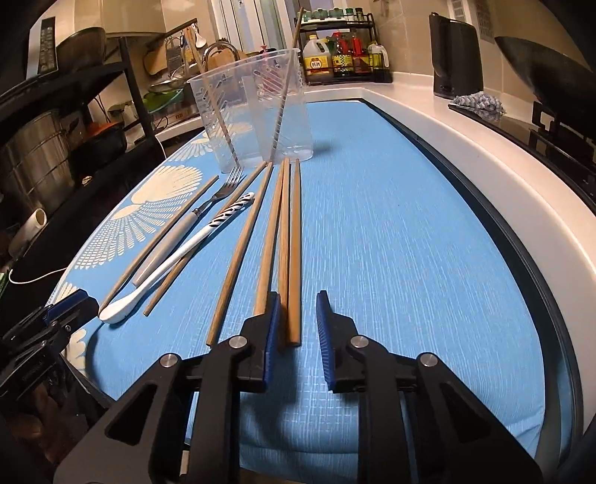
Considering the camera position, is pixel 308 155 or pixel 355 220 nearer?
pixel 355 220

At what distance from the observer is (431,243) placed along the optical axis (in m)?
0.150

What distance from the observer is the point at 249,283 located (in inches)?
5.92

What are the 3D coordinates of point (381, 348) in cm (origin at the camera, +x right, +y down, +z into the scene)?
(3.0, 3.8, 7.2)

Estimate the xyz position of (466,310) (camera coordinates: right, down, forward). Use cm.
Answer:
(10.1, 4.0, 10.6)

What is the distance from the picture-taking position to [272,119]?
0.265 meters

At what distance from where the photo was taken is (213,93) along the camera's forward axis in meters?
0.240

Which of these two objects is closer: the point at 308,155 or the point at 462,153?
the point at 462,153

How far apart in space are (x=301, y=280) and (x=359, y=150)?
0.227 meters

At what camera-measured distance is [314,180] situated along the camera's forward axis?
0.802 ft

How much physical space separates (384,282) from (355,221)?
63 mm

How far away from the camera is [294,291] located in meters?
0.137

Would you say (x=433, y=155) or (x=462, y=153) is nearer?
(x=462, y=153)

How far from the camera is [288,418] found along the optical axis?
85 millimetres

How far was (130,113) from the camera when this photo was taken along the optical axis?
0.849 metres

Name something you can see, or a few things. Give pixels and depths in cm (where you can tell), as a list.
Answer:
- grey-handled fork (174, 238): 19.9 cm
- black kettle (455, 56)
- clear plastic cup (253, 115)
- bottle rack (343, 52): 79.0 cm
- white spoon (168, 263): 16.9 cm
- blue patterned cloth (391, 231): 16.6 cm

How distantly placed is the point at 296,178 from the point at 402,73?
0.854m

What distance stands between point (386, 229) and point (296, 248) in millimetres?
72
